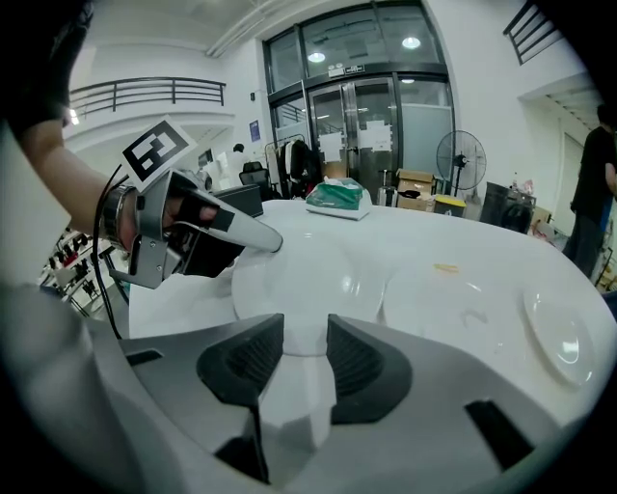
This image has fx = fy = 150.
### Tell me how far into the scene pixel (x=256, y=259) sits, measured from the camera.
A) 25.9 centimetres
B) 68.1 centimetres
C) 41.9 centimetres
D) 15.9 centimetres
D)

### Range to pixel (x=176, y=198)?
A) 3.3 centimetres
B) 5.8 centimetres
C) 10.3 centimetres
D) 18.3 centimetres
C)

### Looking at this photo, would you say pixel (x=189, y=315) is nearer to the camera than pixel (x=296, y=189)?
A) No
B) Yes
B)

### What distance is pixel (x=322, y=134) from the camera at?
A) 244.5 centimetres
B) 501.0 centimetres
A)

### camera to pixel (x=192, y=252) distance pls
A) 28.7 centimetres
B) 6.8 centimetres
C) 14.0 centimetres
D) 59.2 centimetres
C)

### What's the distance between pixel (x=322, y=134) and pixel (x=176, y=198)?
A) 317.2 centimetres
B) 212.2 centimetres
A)

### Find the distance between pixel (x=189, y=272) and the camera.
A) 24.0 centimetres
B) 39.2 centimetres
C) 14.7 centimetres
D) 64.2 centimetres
C)

